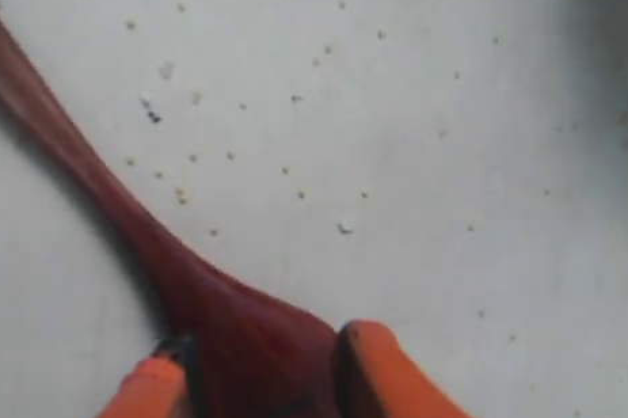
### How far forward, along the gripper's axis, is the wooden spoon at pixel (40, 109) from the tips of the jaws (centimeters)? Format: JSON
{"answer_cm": 2.8}

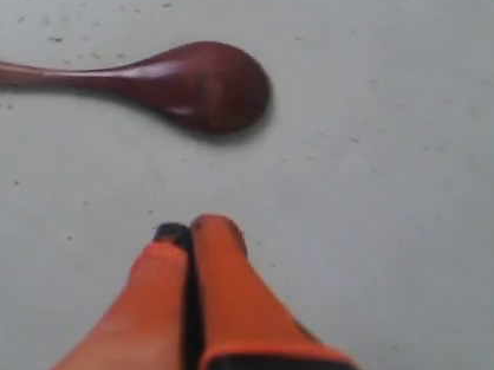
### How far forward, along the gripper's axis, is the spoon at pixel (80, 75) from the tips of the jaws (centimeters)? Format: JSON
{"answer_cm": 14.8}

